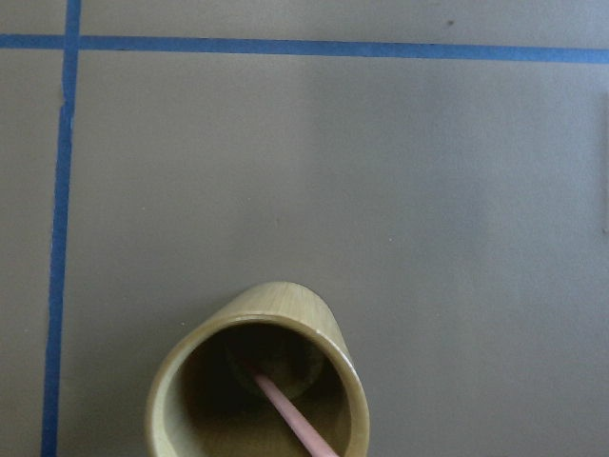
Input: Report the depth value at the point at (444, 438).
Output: 29.0 cm
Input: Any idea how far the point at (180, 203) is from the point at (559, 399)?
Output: 28.5 cm
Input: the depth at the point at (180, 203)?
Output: 29.5 cm
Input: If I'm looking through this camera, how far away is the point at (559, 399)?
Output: 29.2 cm
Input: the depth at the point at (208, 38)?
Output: 30.0 cm
